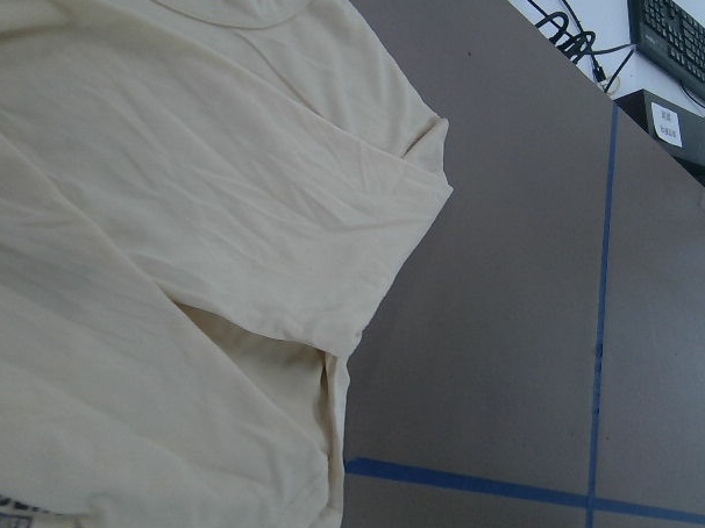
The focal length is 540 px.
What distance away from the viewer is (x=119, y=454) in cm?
23.6

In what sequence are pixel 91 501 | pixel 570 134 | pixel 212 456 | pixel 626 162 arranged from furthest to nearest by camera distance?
pixel 626 162, pixel 570 134, pixel 212 456, pixel 91 501

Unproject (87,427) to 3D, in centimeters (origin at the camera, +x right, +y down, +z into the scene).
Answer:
(-11.3, 7.0, 23.1)

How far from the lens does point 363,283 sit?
311 mm

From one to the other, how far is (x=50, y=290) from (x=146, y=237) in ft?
0.152

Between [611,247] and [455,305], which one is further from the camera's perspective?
[611,247]

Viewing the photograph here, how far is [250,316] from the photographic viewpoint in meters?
0.270

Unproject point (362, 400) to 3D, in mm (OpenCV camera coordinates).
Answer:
(6, 82, 326)

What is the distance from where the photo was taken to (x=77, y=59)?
251 mm

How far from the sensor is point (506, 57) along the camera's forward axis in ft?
1.521

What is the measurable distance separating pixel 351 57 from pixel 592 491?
1.311 feet

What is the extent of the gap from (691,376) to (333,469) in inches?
19.39

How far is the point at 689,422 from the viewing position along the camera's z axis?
0.582 m

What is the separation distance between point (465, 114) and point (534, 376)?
21.3cm

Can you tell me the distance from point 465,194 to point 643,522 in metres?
0.359

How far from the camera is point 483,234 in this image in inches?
16.34

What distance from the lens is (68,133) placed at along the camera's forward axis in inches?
9.61

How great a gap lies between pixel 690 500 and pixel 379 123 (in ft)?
1.702

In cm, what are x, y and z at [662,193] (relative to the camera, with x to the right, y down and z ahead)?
(35.3, -8.0, 61.6)

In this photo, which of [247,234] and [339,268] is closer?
[247,234]

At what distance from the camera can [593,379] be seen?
0.481 m

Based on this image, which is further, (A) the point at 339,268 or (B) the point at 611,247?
(B) the point at 611,247

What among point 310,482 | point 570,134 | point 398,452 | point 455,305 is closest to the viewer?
point 310,482
